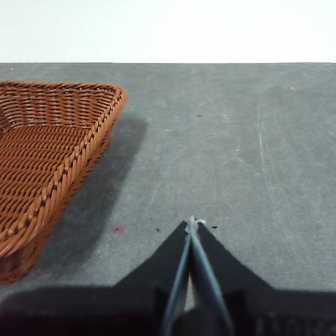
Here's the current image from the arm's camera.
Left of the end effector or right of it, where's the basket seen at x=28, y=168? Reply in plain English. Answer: The lateral correction needed for the basket seen at x=28, y=168 is to the left.
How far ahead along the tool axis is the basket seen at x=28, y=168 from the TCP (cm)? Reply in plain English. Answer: Only counting the approach direction, the basket seen at x=28, y=168 is forward of the fingertip plane by 21.4 cm.
